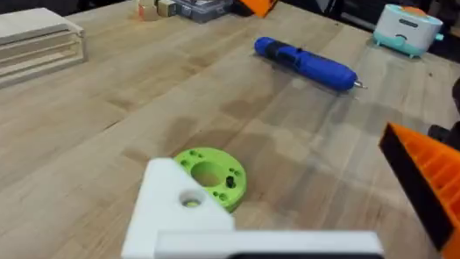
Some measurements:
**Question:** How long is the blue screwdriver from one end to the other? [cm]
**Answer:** 22.9 cm

